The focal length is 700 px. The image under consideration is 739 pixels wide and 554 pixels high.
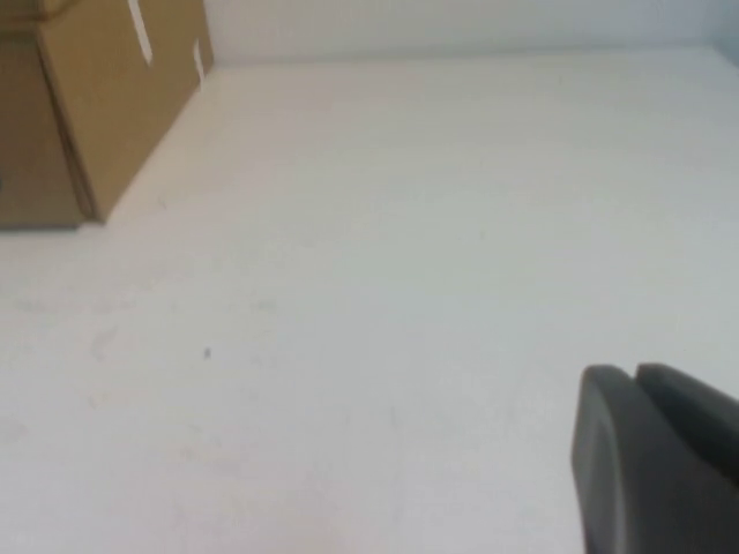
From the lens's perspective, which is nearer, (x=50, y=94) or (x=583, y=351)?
(x=583, y=351)

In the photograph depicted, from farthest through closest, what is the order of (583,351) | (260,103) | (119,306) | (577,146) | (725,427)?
1. (260,103)
2. (577,146)
3. (119,306)
4. (583,351)
5. (725,427)

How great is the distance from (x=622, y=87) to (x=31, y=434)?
0.58m

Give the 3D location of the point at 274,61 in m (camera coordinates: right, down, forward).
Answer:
(-0.094, -0.245, 0.768)

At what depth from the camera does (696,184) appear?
49.5 cm

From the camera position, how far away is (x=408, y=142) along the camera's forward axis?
580mm

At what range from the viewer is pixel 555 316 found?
1.238ft

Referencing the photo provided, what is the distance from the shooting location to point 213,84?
721 mm

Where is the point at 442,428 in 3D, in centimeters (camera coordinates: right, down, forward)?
(3.7, 6.5, 31.3)

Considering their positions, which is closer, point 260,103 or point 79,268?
point 79,268

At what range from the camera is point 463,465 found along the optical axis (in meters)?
0.29

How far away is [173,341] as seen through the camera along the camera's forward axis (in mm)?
374

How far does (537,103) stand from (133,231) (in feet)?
1.24

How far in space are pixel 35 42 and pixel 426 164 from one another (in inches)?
11.02

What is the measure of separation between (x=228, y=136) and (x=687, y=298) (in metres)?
0.39

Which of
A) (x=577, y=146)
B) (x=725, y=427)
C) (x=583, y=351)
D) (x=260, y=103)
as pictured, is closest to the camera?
(x=725, y=427)

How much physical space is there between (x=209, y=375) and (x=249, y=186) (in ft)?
0.69

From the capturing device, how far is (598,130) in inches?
22.86

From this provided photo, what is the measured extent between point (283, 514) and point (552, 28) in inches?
24.62

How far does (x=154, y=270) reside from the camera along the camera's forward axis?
432 mm

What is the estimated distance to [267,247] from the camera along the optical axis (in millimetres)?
450

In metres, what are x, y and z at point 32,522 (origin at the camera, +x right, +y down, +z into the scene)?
(-0.131, 0.095, 0.281)

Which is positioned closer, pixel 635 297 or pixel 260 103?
pixel 635 297
